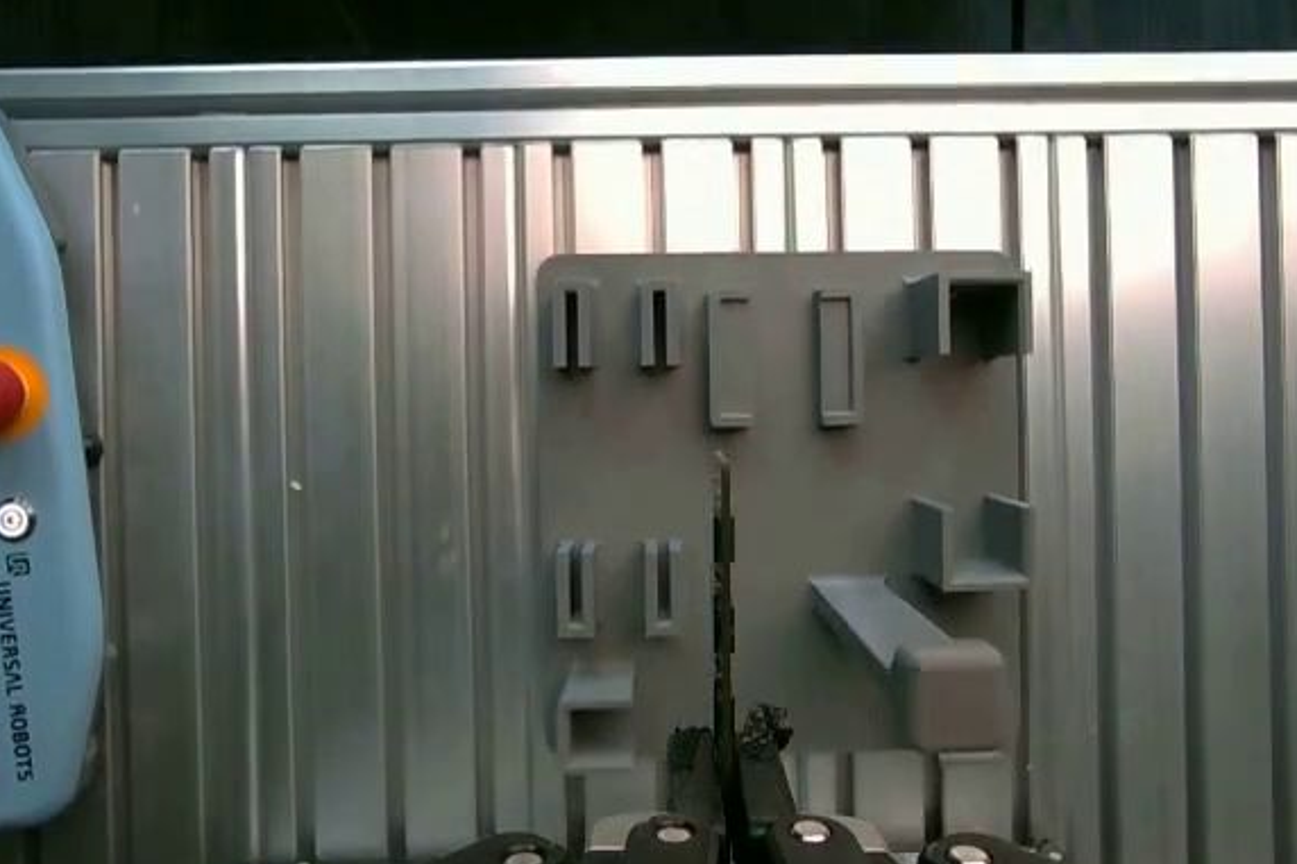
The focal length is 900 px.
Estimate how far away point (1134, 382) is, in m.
0.40
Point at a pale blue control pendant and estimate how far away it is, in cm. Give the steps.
Position in the image: (10, 586)
Opposite edges: (22, 171), (22, 826)
Apparent size = 826 - 171 = 655 px
Real size ≈ 25.8 cm
Depth = focal length * real size / apparent size = 900 * 25.8 / 655 = 35.5 cm
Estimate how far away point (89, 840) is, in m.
0.39
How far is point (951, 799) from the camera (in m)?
0.40
